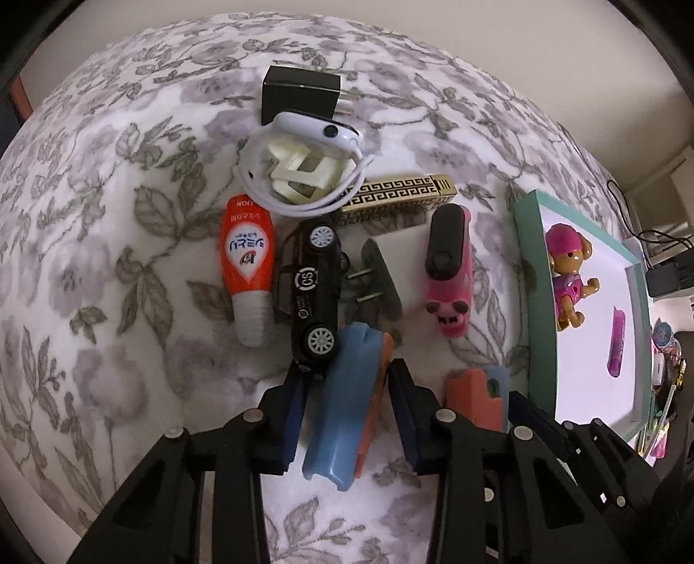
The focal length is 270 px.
Tell me the distance between the black toy car near 310,286 and the surface at 353,456. Give it in centimeters.
around 6.9cm
Estimate the camera's range to the surface at 225,88. Give it in centimeters.
around 16.1cm
Determine the additional camera distance of the surface at 215,204 over the orange glue tube near 247,256. Give it in centimeters.
around 2.2cm
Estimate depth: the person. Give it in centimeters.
not in the image
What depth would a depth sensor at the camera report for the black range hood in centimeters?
no black range hood in this image
